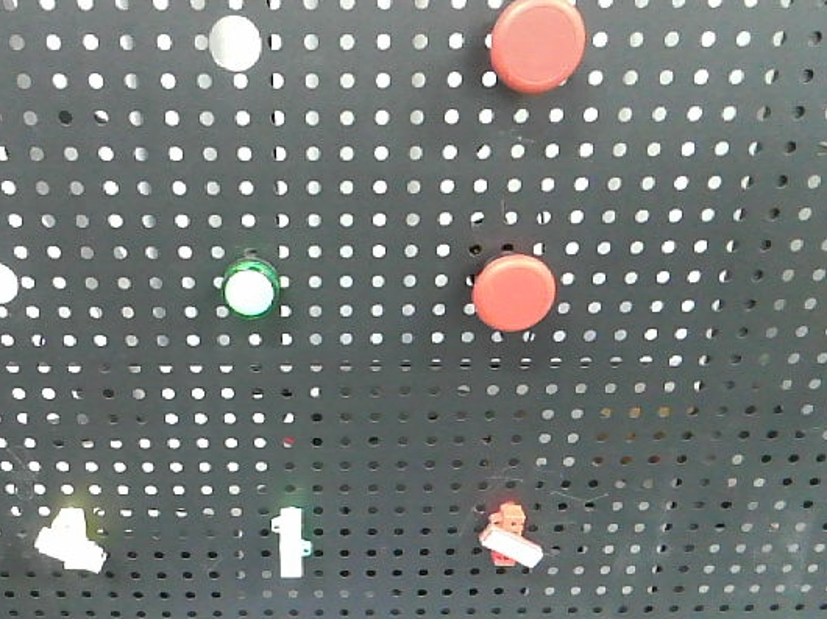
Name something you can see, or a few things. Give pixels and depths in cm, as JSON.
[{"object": "black perforated pegboard panel", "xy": [250, 362], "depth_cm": 40.3}]
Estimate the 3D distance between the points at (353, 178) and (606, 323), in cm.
15.2
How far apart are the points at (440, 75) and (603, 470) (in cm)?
23.7
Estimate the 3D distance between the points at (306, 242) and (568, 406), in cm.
16.9
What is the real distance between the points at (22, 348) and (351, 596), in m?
0.242
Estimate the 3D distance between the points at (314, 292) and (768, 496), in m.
0.292
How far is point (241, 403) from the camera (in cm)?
41.4
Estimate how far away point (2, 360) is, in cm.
40.4
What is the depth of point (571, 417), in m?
0.422
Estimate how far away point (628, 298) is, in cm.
39.2
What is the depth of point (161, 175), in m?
0.359
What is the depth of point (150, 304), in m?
0.386
